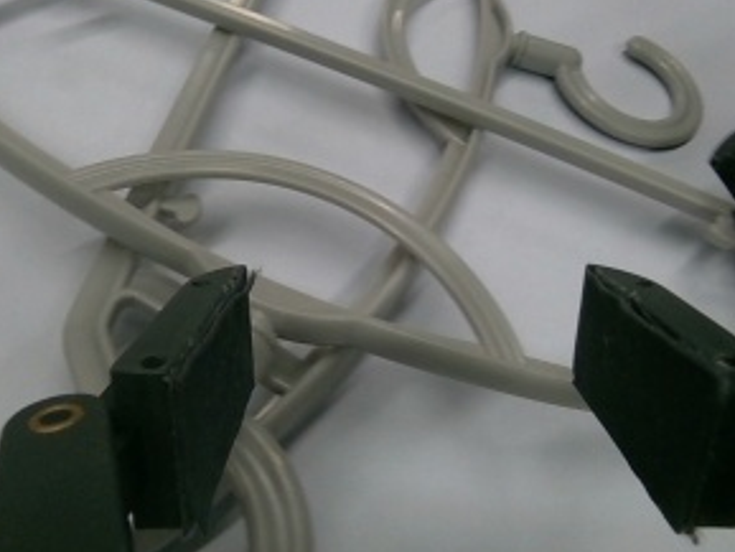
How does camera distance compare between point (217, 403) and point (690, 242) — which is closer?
point (217, 403)

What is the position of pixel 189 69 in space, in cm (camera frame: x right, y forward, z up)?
(-6.2, 19.0, 7.2)

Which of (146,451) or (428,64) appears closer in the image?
(146,451)

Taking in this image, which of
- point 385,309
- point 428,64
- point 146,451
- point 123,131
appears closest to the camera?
point 146,451

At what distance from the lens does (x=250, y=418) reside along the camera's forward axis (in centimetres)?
12.7

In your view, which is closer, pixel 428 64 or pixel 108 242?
pixel 108 242

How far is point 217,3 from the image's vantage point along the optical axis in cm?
19.4

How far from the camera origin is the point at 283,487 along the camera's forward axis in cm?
12.3

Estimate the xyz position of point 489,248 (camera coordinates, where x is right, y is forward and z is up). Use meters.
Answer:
(0.038, 0.172, 0.009)

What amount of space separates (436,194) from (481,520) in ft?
0.304

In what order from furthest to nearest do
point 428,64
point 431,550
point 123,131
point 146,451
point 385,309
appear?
point 428,64
point 123,131
point 385,309
point 431,550
point 146,451

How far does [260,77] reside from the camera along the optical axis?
0.636 feet

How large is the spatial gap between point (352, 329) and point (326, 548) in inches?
1.95

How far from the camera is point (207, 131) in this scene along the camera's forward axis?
0.178 metres

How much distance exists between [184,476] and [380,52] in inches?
7.16

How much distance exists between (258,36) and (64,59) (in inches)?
2.59

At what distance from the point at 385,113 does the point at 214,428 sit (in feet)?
0.471

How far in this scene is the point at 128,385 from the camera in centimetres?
6.6

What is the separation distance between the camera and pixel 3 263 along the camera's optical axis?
5.67 inches

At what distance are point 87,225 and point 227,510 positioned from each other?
87 mm

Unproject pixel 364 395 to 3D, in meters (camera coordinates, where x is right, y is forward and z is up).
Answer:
(-0.001, 0.142, -0.031)

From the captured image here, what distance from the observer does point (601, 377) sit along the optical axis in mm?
93

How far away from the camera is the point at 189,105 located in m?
0.171
